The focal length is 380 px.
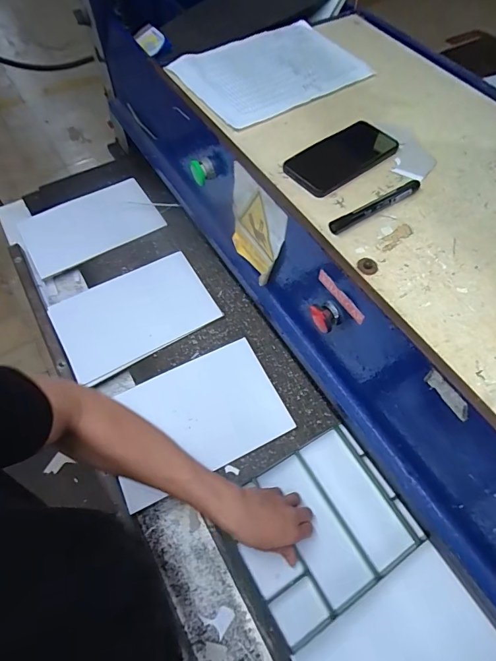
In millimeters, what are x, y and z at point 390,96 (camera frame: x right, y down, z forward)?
(230, -379, 622)

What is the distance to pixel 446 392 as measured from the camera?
14.59 inches

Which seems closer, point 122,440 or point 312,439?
point 122,440

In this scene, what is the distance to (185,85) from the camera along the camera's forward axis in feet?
1.955

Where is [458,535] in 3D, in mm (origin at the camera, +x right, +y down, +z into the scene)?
(256, 249, 467)

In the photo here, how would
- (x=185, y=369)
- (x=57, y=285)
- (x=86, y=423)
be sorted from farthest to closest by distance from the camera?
(x=57, y=285) > (x=185, y=369) > (x=86, y=423)

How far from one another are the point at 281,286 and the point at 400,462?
11.80 inches

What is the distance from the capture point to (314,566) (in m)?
0.551

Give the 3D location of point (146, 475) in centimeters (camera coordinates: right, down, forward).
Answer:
(-11.9, 16.9, 44.7)

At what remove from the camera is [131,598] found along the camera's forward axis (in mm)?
363

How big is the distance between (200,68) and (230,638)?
2.870ft

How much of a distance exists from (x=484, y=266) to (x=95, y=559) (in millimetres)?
500

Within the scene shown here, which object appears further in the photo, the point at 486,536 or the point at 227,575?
the point at 227,575

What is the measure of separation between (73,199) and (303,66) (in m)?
0.604

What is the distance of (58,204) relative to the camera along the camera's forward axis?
3.027ft

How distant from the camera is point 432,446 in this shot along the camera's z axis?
1.442 feet

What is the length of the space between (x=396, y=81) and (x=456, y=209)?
0.303m

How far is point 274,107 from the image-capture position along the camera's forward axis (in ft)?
1.968

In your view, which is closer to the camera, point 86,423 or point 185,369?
point 86,423

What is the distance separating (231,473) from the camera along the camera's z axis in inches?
24.46

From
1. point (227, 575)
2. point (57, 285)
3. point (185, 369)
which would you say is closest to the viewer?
point (227, 575)

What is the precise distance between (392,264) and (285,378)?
331 mm

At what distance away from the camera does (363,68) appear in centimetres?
65.7
